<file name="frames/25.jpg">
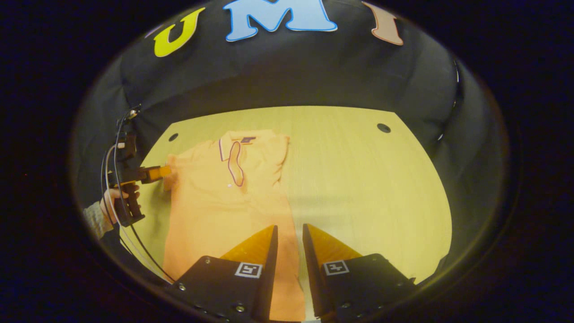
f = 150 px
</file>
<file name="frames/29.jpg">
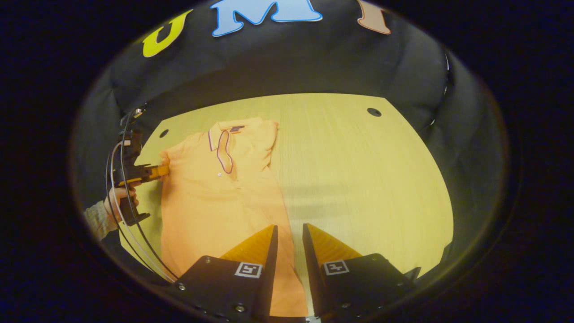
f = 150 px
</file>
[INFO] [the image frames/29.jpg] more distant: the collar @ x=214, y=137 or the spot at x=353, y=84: the spot at x=353, y=84
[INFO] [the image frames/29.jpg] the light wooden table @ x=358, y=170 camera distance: 26.9 cm
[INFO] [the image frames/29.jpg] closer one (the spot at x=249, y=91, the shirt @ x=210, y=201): the shirt @ x=210, y=201
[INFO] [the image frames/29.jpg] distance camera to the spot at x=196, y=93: 44.6 cm
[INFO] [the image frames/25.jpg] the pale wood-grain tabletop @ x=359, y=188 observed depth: 26.7 cm
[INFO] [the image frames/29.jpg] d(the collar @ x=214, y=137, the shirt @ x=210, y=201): 21.8 cm
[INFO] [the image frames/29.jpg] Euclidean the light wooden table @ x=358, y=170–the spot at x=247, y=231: 24.6 cm
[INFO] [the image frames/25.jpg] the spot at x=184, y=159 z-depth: 36.9 cm
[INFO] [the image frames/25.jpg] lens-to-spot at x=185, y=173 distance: 32.9 cm
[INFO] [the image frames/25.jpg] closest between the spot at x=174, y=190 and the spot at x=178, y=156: the spot at x=174, y=190
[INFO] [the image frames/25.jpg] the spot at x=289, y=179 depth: 29.9 cm
